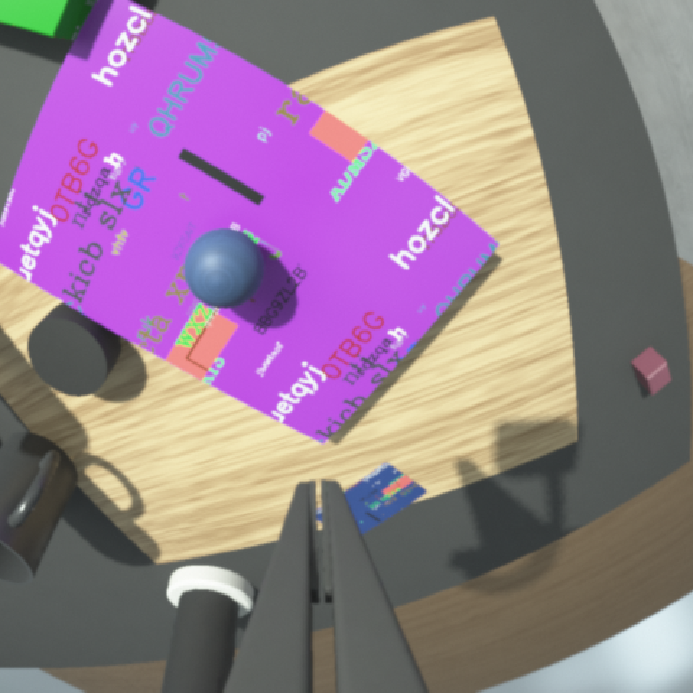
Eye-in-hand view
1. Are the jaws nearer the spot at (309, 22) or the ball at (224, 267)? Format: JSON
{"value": "ball at (224, 267)"}
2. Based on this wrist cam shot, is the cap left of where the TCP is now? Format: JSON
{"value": true}
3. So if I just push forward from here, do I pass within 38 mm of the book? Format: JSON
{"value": false}
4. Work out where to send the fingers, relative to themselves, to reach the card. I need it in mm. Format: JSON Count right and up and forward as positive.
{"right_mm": 61, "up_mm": -196, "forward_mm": 178}
